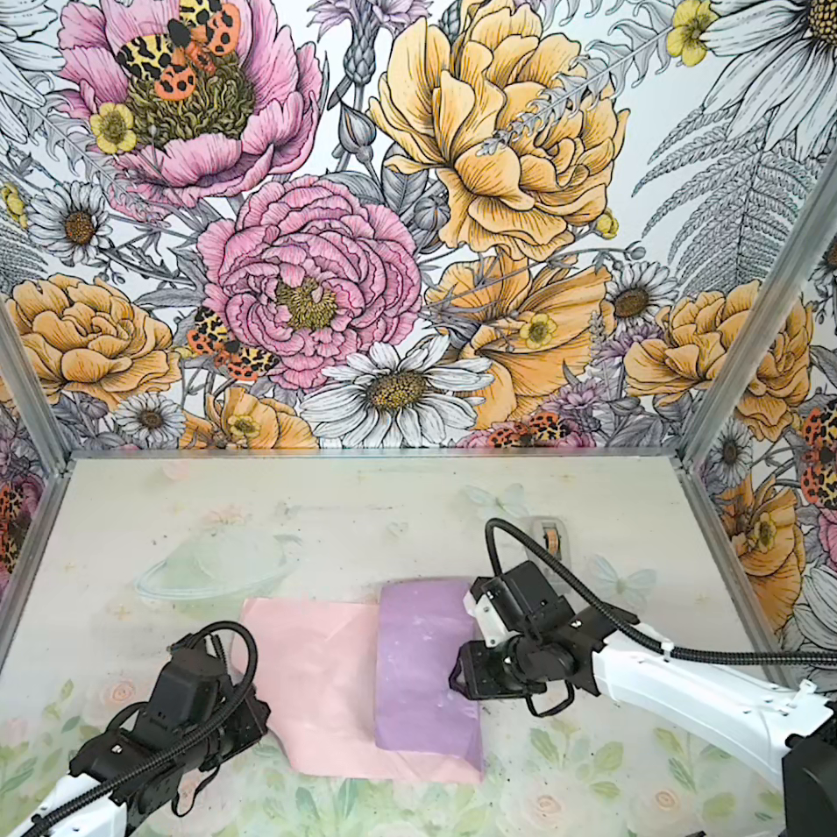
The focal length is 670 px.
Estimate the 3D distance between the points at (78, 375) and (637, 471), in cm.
102.4
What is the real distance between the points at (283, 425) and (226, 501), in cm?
18.5
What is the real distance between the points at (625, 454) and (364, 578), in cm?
58.0
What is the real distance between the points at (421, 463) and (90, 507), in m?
0.608
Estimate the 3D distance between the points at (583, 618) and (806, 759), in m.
0.227
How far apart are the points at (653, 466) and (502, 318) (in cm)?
43.5
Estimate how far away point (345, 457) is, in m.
1.288
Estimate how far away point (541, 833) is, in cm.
82.1
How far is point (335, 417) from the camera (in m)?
1.231
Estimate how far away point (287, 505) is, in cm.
116.8
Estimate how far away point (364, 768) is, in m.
0.873
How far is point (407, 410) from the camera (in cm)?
122.1
